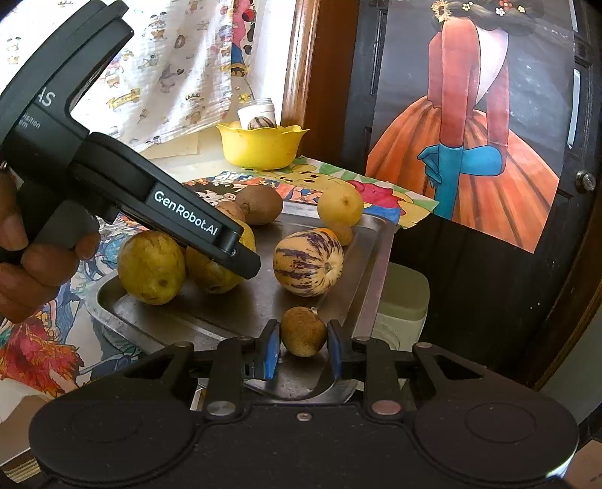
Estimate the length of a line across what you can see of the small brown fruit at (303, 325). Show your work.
Real span ≈ 2.6 cm
Edges: (303, 307), (303, 357)
Span in pixels = 357 - 307 = 50 px
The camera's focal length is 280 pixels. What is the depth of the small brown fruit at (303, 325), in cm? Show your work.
Depth = focal length × real span / span in pixels = 280 × 2.6 / 50 = 14.6 cm
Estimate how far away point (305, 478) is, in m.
0.037
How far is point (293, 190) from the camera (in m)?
0.441
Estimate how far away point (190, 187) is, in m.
0.454
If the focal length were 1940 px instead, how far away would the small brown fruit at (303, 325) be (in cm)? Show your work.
Depth = focal length × real span / span in pixels = 1940 × 2.6 / 50 = 100.9 cm
